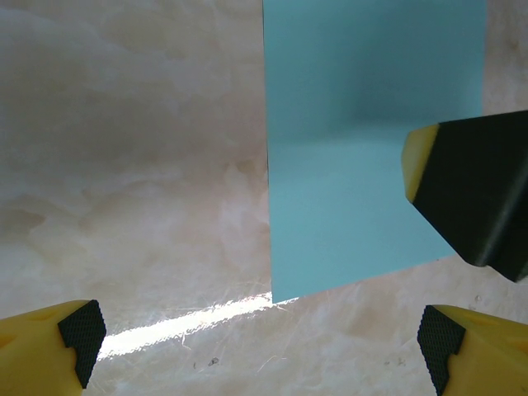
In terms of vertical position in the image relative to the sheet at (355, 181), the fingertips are further down.
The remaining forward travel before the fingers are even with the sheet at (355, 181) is 12 cm.
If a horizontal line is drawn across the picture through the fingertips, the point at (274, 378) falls below it.
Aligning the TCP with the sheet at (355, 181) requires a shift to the right.
